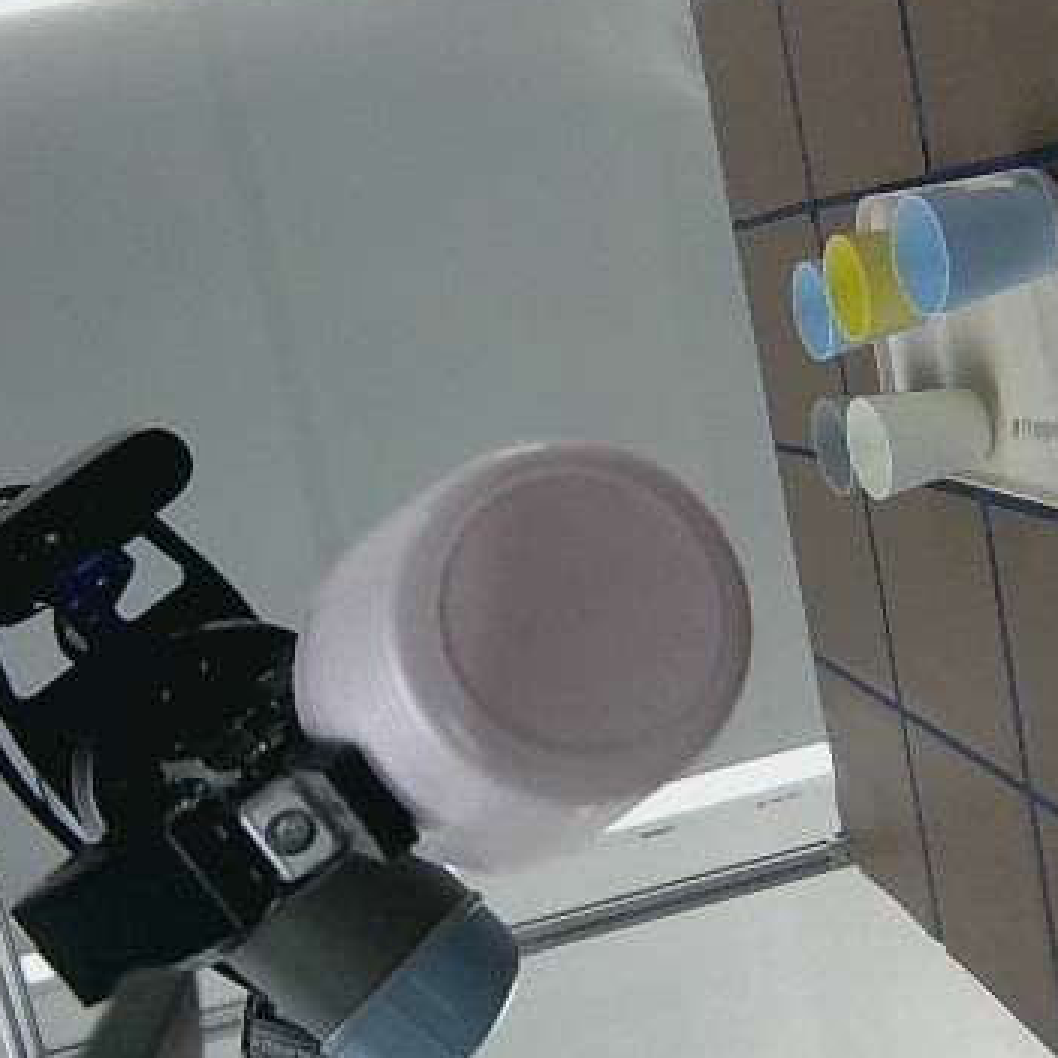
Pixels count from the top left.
<question>Hey, the place where the yellow cup at (863, 284) is: how would the IKEA cup at (911, 441) have to move to get there, in the camera's left/right, up/down and forward/back? (in mm) Count right and down and forward as positive.</question>
<answer>(-42, -107, -30)</answer>
<question>In the robot's view, is the light blue cup at (972, 245) wider than 40 mm? Answer yes or no.</question>
<answer>yes</answer>
<question>In terms of width, is the IKEA cup at (911, 441) smaller than 100 mm? Answer yes or no.</question>
<answer>yes</answer>
